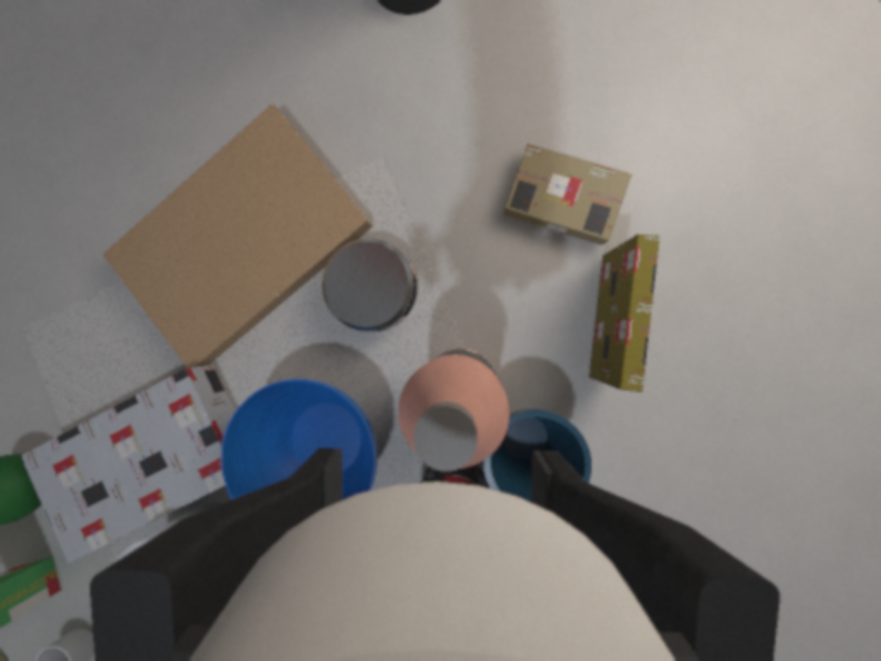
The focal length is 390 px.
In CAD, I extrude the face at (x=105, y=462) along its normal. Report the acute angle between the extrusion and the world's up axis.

~0°.

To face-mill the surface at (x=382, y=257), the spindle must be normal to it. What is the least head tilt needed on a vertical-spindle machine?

~1°.

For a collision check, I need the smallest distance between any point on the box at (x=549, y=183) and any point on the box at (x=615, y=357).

~1 cm.

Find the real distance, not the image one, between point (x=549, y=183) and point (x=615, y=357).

~17 cm.

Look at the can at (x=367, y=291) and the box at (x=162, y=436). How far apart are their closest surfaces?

~14 cm.

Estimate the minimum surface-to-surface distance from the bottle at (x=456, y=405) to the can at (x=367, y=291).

~5 cm.

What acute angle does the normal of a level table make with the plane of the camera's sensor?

~85°.

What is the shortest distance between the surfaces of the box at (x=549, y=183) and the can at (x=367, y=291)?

~10 cm.

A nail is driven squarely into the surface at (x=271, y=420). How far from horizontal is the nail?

~32°.

